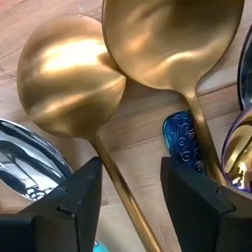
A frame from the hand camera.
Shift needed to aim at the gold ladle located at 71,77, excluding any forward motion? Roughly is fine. 3 cm to the left, 4 cm up.
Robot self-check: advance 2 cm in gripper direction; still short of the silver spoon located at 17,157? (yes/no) No.
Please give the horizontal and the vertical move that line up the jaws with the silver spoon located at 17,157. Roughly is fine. 6 cm to the left, 0 cm up.
